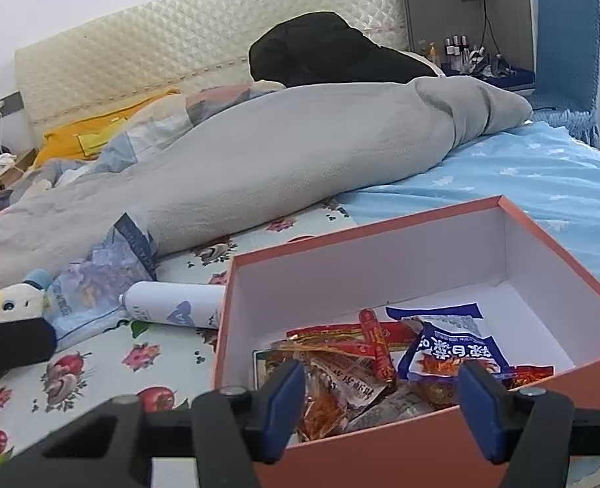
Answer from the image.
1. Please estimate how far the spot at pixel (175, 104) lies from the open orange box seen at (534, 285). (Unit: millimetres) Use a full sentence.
Measured in 3D, the distance from the spot at pixel (175, 104) to the open orange box seen at (534, 285) is 1058 mm.
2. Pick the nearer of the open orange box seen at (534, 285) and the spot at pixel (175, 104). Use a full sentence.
Out of the open orange box seen at (534, 285) and the spot at pixel (175, 104), closest to the camera is the open orange box seen at (534, 285).
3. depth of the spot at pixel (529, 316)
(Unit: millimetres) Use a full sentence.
The estimated depth of the spot at pixel (529, 316) from the camera is 520 mm.
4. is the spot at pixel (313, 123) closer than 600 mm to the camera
no
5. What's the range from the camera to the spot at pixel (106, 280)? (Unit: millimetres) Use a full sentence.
From where the picture was taken, the spot at pixel (106, 280) is about 723 mm away.
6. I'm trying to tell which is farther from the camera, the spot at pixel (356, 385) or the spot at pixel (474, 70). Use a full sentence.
From the camera's viewpoint, the farther of the spot at pixel (356, 385) and the spot at pixel (474, 70) is the spot at pixel (474, 70).
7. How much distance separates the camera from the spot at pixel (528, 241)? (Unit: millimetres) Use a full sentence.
The spot at pixel (528, 241) sits 499 mm from the camera.
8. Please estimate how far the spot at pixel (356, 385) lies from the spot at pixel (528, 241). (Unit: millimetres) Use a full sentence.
The estimated distance from the spot at pixel (528, 241) to the spot at pixel (356, 385) is 247 mm.
